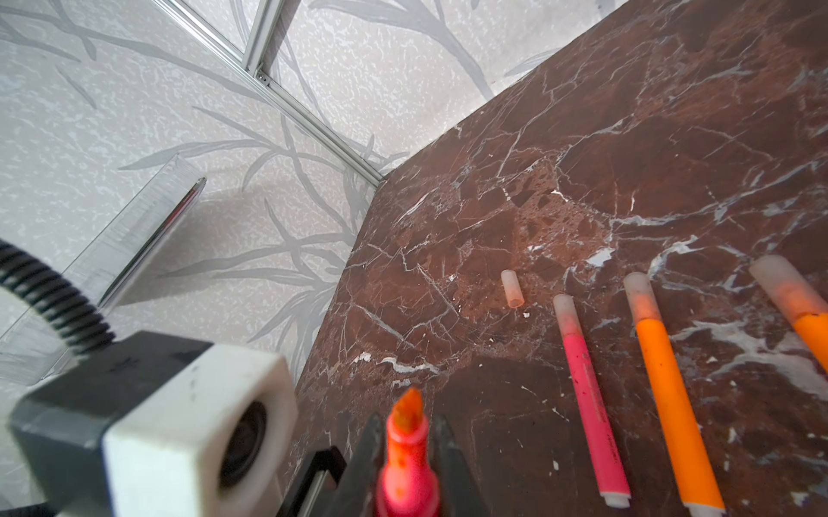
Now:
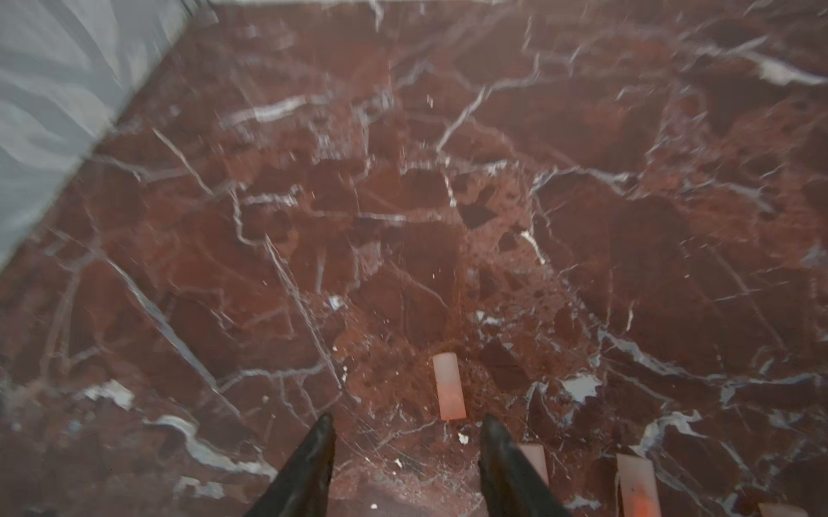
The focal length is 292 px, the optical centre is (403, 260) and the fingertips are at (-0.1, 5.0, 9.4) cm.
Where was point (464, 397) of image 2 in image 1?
[524, 293]
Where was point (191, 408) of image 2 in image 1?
[394, 351]
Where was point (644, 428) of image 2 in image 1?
[650, 262]
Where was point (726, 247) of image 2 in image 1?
[710, 119]
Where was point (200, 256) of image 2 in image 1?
[391, 286]
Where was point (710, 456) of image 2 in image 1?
[709, 258]
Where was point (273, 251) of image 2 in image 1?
[421, 268]
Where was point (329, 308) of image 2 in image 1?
[449, 281]
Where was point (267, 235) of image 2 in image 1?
[417, 263]
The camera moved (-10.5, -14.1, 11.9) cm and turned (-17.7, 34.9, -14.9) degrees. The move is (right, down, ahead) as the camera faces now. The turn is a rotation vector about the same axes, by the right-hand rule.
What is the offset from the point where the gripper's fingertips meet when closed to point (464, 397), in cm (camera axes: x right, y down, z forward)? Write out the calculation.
Match in image 1: (524, 293)
Lens distortion: small
With the camera's turn undone = (524, 293) rotated by (17.7, -34.9, 14.9) degrees = (340, 206)
Disparity in y = 206 - 397 = -191 px
Pixels from centre = 206 - 260 = -54 px
Depth = (focal length × move down - pixels from centre × move ahead) / disparity = (292 × (-14.1) - (-54) × 11.9) / (-191) = (-4117.2 - (-642.6)) / (-191) = -3474.6 / (-191) = 18.2 cm
Right of the camera ≈ 3.8 cm
Down from the camera ≈ 8.0 cm
From the fingertips = (right, down, depth) - fingertips = (3.8, 8.0, 18.2) - (-0.1, 5.0, 9.4) = (3.9, 3.0, 8.8) cm
Would closing now pinch that exact spot? no
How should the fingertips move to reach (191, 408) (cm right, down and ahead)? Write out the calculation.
Match in image 1: (394, 351)
Lens distortion: small
With the camera's turn undone = (394, 351) rotated by (17.7, -34.9, 14.9) degrees = (174, 233)
Disparity in y = 233 - 408 = -175 px
Pixels from centre = 233 - 260 = -27 px
Depth = (focal length × move down - pixels from centre × move ahead) / disparity = (292 × (-14.1) - (-27) × 11.9) / (-175) = (-4117.2 - (-321.3)) / (-175) = -3795.9 / (-175) = 21.7 cm
Right of the camera ≈ -15.8 cm
Down from the camera ≈ 10.3 cm
From the fingertips = (right, down, depth) - fingertips = (-15.8, 10.3, 21.7) - (-0.1, 5.0, 9.4) = (-15.7, 5.3, 12.3) cm
Would closing now pinch that exact spot? no
